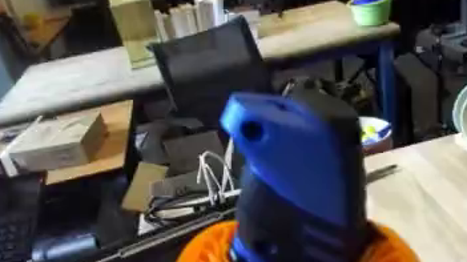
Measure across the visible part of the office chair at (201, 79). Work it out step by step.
Physical size ≈ 41.7 cm
Opposite edges: (168, 92), (261, 57)
Size in pixels = sqrt((261 - 168)^2 + (92 - 57)^2) = 99 px
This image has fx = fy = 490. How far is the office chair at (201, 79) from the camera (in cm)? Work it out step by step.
Distance = focal length * physical size / size in pixels = 490 * 41.7 / 99 = 206.4 cm
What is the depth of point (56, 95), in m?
2.14
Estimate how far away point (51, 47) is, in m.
3.89
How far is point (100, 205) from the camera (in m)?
1.60
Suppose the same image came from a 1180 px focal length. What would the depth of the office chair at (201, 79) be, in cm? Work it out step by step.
Distance = focal length * physical size / size in pixels = 1180 * 41.7 / 99 = 497.0 cm
